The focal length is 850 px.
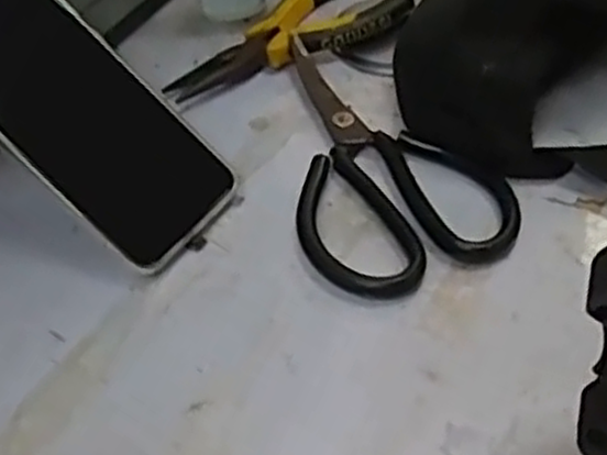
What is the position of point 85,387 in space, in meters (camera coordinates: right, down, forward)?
(-0.093, 0.069, 0.364)

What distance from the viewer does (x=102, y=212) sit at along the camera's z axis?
1.289 feet

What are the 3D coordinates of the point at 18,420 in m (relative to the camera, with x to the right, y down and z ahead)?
(-0.119, 0.080, 0.354)

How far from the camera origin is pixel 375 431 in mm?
339

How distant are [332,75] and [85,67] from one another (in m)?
0.153

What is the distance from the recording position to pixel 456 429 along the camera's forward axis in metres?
0.335

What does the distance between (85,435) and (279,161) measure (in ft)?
0.574

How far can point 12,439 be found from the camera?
34.8 centimetres

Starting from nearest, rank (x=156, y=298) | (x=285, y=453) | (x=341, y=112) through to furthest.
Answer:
(x=285, y=453) → (x=156, y=298) → (x=341, y=112)

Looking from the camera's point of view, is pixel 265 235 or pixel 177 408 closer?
pixel 177 408

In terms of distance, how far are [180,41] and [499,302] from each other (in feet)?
0.908

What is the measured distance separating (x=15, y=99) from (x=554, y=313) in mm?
265

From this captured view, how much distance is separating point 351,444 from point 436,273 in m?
0.096

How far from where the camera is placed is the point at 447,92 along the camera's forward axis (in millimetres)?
420

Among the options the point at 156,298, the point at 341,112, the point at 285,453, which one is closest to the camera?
the point at 285,453

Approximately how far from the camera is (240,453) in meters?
0.335

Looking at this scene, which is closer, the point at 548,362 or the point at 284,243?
the point at 548,362

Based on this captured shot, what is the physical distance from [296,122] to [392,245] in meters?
0.108

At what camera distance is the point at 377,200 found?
418 mm

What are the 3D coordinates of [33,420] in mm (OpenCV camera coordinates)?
(-112, 80, 353)

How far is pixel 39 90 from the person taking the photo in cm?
40.5

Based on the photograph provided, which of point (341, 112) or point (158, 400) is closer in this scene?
point (158, 400)

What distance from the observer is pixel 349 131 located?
0.450 metres
